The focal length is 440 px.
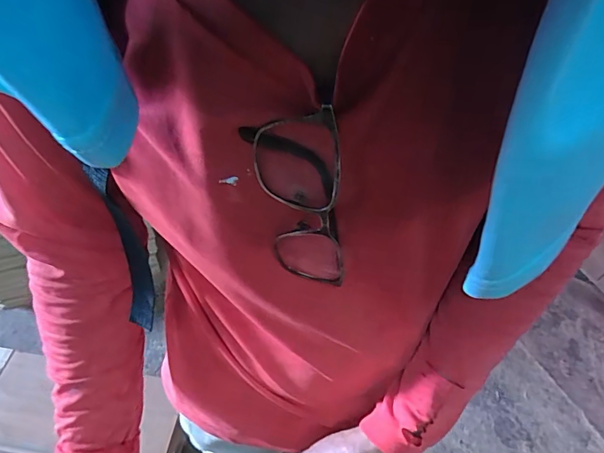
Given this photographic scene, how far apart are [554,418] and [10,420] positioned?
163.0 cm

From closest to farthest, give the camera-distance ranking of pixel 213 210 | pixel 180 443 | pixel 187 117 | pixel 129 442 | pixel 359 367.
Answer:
pixel 187 117, pixel 213 210, pixel 359 367, pixel 129 442, pixel 180 443

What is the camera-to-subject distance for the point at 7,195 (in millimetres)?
312

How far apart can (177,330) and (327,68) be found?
0.33 m

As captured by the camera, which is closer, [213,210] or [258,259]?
[213,210]

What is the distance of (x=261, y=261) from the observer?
27.4cm

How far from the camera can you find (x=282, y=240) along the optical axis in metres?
0.27

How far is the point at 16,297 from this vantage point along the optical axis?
1405 mm

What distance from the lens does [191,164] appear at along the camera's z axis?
0.22 m

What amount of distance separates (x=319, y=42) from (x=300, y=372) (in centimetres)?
27.2

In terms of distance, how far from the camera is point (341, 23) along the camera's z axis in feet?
0.62

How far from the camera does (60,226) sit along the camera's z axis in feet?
1.14

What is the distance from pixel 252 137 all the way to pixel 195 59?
0.138 ft

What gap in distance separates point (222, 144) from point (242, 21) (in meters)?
0.06

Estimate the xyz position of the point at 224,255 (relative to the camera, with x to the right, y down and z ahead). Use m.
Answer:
(-0.047, 0.018, 0.269)

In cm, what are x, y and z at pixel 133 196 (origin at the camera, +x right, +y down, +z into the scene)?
(-10.0, -1.7, 26.2)

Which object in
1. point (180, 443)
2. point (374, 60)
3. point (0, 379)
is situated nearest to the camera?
point (374, 60)

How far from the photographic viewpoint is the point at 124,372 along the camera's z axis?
1.336 feet

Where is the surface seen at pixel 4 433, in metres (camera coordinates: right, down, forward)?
(-0.684, 0.475, 1.016)

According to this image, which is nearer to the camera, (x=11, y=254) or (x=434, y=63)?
(x=434, y=63)

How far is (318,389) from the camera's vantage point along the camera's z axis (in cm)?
38.6

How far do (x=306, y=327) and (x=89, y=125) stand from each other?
0.22 m

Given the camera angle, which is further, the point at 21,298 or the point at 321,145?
the point at 21,298
